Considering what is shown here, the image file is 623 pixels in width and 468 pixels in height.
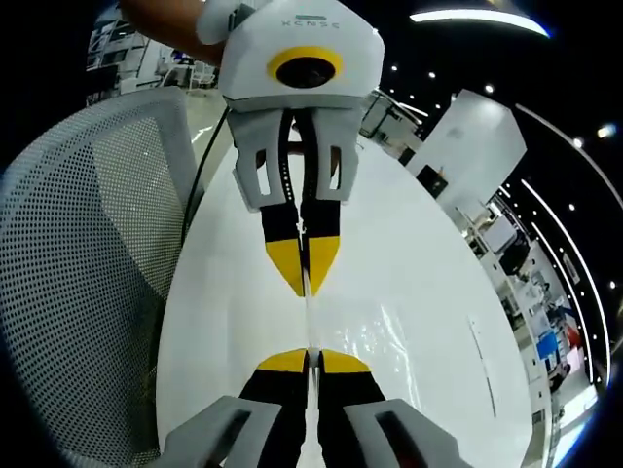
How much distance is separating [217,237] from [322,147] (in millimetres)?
170

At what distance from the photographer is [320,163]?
119 mm

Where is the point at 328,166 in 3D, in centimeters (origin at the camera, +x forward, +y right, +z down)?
(12.0, 1.0, -5.0)

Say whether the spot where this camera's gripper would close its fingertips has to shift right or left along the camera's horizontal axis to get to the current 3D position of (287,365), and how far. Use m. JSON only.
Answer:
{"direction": "left", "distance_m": 0.023}

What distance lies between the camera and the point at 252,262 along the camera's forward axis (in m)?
0.229

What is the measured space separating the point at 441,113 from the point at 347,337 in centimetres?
327.8

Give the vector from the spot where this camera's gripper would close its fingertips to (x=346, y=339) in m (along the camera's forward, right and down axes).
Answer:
(0.089, 0.027, 0.049)

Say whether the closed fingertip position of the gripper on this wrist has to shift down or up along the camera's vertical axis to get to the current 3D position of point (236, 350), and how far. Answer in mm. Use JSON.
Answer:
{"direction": "down", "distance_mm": 35}

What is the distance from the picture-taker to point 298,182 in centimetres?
40.4

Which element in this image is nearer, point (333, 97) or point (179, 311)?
point (333, 97)

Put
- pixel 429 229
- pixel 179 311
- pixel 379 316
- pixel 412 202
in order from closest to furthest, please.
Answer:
1. pixel 179 311
2. pixel 379 316
3. pixel 429 229
4. pixel 412 202

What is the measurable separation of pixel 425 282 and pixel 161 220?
484 mm

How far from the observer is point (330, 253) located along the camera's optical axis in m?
0.140

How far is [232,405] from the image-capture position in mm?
50

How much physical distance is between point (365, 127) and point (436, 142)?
10.237 ft

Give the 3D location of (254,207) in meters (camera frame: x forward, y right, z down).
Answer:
(0.126, -0.037, -0.026)

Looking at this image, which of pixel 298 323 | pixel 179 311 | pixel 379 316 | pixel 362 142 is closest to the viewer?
pixel 179 311

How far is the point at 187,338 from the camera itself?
0.141 metres

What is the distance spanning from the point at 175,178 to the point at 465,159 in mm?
2812

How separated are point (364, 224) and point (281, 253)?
0.313 metres

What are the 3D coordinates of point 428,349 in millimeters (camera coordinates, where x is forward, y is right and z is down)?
(263, 187, 163)

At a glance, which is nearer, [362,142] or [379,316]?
[379,316]

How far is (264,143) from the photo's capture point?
112 mm

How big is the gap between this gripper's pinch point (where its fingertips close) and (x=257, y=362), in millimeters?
82

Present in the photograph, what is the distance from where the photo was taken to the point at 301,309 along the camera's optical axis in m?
0.218

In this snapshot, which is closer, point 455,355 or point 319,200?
point 319,200

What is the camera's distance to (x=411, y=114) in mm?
3875
